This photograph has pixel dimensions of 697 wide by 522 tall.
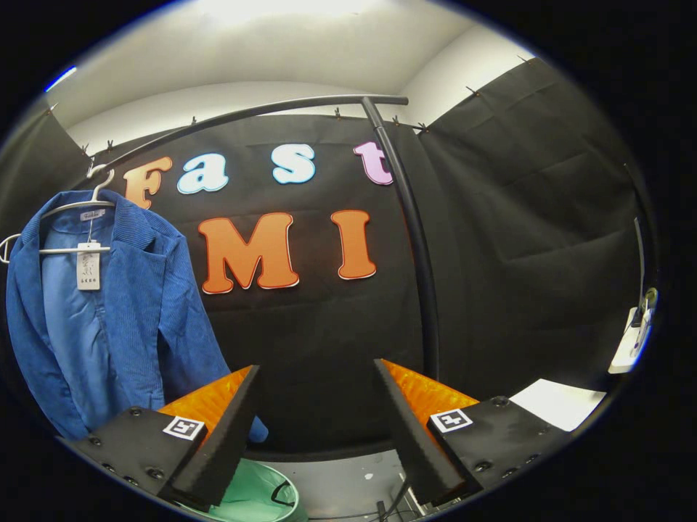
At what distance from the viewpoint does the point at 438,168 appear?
102.7 centimetres

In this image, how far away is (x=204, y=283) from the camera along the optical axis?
75.2 cm

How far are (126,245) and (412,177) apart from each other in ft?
3.64

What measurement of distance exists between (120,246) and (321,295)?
0.71 meters

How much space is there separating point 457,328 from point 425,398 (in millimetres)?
1024

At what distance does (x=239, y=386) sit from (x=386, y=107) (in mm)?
1761

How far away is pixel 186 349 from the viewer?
0.30 meters

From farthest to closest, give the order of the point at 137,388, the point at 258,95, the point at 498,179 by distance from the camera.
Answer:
1. the point at 258,95
2. the point at 498,179
3. the point at 137,388

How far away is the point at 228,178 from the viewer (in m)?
0.82

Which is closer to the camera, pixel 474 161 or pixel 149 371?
pixel 149 371

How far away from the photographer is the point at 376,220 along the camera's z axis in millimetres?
973

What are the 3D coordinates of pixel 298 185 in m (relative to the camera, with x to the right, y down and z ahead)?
(-0.197, -0.356, 0.901)

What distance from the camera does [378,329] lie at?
3.029 ft

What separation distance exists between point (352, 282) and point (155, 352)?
74.3 centimetres

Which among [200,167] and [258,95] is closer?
[200,167]

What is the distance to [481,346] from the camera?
2.890 feet

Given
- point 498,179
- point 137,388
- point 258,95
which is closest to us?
point 137,388

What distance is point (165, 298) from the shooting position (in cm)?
29.0

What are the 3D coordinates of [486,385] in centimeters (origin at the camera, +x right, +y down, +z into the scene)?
(70.6, 65.6, 82.2)

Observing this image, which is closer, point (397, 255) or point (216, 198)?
point (216, 198)

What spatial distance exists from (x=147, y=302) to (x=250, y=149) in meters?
0.90

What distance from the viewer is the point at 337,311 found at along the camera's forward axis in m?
0.89

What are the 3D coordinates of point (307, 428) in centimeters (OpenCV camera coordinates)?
(-14.6, 87.4, 78.8)
